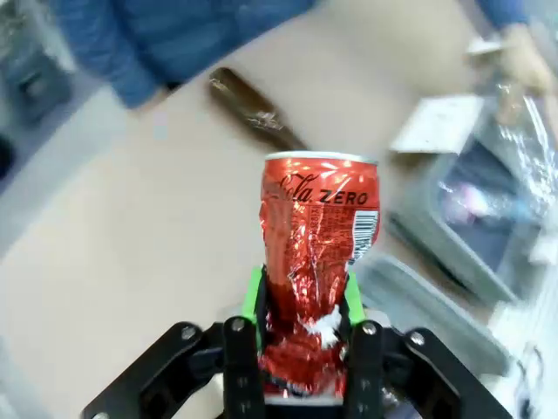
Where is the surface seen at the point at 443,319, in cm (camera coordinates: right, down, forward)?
(18.2, 11.6, 30.4)

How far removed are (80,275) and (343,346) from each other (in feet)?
1.209

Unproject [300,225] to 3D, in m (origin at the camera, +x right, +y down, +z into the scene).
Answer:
(0.008, 0.004, 0.119)

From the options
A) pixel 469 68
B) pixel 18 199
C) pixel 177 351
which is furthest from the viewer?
pixel 18 199

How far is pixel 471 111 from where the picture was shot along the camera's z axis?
35.4 centimetres

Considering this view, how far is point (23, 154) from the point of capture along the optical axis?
1.323m

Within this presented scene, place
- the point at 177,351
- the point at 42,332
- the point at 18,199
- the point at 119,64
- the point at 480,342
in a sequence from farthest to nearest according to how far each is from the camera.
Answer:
the point at 18,199, the point at 119,64, the point at 42,332, the point at 480,342, the point at 177,351

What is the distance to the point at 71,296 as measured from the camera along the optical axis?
1.122 ft

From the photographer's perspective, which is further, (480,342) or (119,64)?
(119,64)

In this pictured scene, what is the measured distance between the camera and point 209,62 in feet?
1.809

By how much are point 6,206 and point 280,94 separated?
164.4cm

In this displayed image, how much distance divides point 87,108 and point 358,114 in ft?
5.100

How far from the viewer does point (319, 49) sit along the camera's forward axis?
1.616ft

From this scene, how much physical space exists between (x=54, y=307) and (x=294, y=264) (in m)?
0.385

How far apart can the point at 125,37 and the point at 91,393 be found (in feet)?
1.748

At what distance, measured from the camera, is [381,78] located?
481 millimetres

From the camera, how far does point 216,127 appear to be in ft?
1.406

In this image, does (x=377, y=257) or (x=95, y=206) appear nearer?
(x=377, y=257)

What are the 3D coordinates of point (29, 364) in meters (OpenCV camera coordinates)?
(-0.347, 0.208, 0.303)

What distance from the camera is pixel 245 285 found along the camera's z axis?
365 millimetres

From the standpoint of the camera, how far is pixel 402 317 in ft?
1.133

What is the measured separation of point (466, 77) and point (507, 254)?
35.7cm

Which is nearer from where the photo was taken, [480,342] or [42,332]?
[480,342]
